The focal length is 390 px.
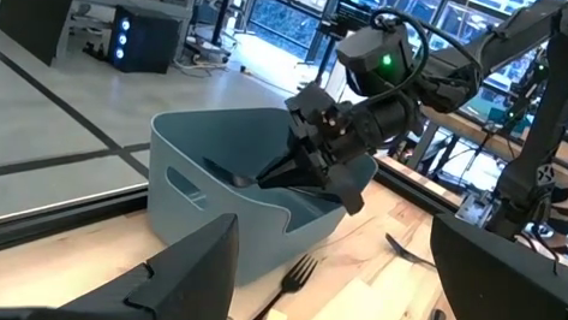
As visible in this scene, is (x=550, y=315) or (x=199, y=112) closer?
(x=550, y=315)

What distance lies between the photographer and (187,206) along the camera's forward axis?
36.8cm

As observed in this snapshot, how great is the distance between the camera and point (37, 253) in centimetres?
35.0

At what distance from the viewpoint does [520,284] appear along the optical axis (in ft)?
0.22

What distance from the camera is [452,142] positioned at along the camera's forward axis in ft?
9.03

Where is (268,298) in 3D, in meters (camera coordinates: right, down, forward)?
(-0.015, 0.141, 0.395)

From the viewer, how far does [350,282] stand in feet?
1.52

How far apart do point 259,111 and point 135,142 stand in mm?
1810

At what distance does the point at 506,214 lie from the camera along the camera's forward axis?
2.195ft

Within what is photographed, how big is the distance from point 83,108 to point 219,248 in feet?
8.26

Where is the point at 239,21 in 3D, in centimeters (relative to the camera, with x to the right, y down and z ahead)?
(-58.4, -184.7, 521.6)

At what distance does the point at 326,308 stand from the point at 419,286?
0.16m

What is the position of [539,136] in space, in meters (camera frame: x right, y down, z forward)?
(0.405, -0.037, 0.593)

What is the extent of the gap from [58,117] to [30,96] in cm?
26.0

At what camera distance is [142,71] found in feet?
10.30

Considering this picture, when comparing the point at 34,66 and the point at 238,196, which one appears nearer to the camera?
the point at 238,196

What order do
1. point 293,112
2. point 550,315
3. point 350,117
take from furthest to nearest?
point 293,112 → point 350,117 → point 550,315

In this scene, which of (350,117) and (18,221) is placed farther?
(350,117)

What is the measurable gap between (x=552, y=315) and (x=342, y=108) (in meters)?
0.37

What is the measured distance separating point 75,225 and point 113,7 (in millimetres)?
3026

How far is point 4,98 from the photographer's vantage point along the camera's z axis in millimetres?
2115

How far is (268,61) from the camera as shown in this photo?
4.57 metres

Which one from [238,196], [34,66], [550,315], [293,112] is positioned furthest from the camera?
[34,66]
